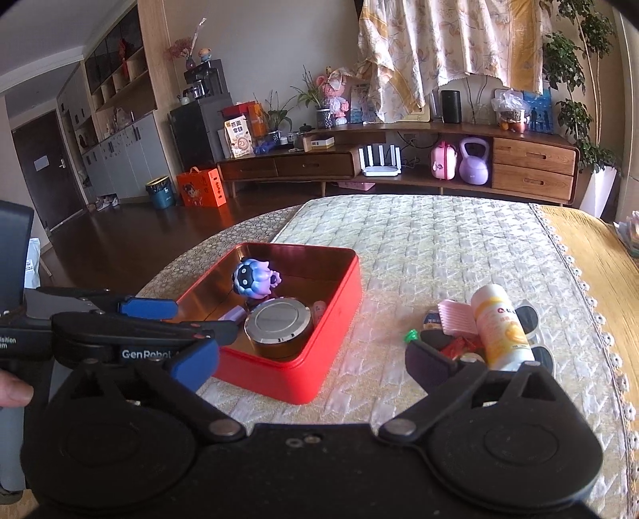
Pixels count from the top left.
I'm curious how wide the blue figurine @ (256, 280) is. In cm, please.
5.7 cm

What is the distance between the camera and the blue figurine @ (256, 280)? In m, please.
0.365 m

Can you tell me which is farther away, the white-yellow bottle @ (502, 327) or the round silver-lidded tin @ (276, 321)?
the round silver-lidded tin

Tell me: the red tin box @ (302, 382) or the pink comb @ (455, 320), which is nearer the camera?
the red tin box

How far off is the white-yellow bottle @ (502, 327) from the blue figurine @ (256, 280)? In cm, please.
28.3 cm

